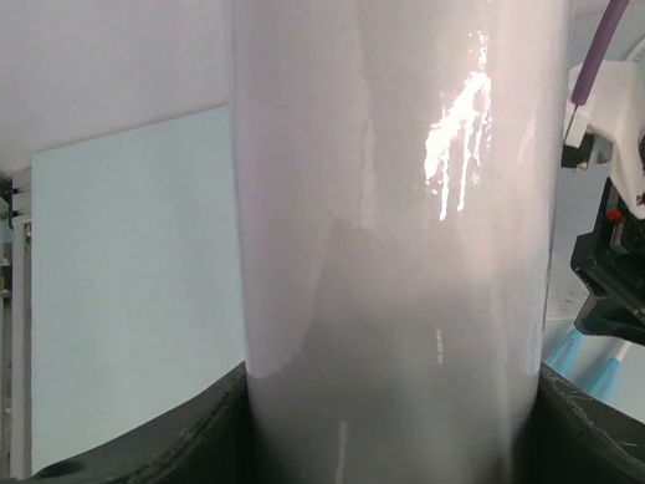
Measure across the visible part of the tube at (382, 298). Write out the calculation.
Physical size ≈ 5.5 cm
Edges: (245, 298), (544, 298)
Apparent size = 544 − 245 = 299 px
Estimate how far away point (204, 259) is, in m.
0.480
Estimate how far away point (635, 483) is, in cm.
6.9
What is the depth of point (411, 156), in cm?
7.9
